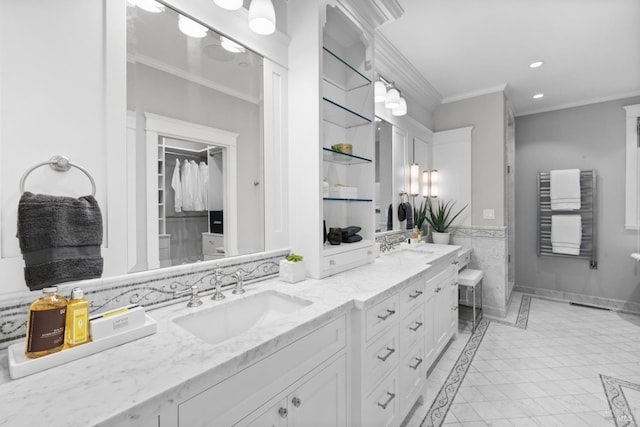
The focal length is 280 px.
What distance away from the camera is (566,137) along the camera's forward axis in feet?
12.5

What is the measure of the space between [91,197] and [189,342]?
574mm

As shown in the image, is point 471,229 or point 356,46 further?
point 471,229

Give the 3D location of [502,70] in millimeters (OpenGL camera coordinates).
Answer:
(1866, 1462, -2883)

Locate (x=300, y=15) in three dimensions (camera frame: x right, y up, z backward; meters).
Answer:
(-0.11, 1.13, -1.61)

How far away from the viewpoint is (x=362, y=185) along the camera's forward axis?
201cm

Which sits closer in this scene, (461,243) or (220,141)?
(220,141)

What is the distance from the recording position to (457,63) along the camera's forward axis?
2.76m

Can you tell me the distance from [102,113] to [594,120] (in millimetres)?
5125

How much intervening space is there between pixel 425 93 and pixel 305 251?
2679 millimetres

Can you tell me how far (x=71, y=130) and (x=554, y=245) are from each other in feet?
16.2

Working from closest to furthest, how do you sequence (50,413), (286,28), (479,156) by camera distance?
(50,413) → (286,28) → (479,156)

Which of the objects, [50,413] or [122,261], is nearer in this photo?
[50,413]

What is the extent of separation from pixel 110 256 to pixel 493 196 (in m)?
3.58

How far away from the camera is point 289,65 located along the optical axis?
65.3 inches

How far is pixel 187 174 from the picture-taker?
4.13 ft

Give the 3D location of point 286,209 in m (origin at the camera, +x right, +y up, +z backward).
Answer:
(-0.20, 0.02, -1.66)

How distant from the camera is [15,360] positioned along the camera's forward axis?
28.0 inches

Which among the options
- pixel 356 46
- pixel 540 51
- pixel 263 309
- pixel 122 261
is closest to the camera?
pixel 122 261

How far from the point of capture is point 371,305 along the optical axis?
1.28m

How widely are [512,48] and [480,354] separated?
2.71m

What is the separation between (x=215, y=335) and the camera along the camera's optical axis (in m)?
1.14

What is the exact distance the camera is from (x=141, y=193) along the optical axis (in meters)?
1.11
